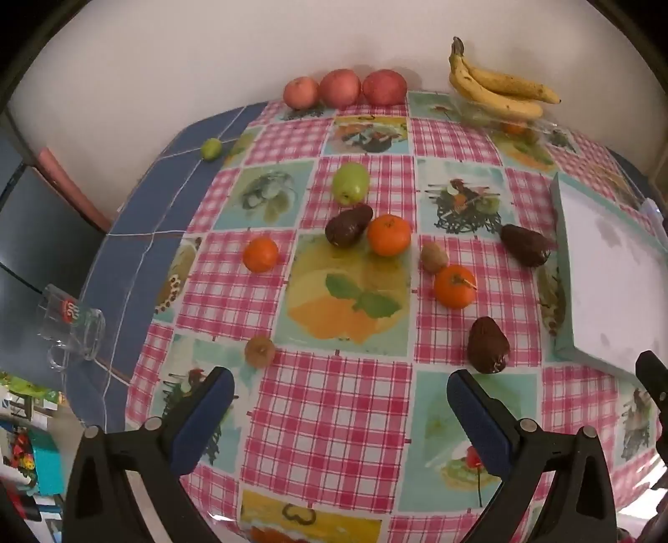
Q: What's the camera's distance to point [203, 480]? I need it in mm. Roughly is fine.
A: 152 millimetres
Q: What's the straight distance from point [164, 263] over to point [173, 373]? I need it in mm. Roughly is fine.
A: 120 millimetres
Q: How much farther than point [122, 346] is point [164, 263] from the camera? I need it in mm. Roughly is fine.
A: 40 millimetres
